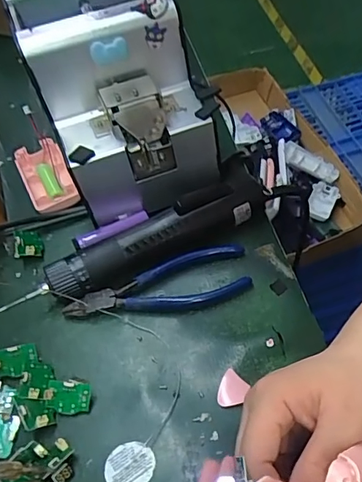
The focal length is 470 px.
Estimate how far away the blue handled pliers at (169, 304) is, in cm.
39.3
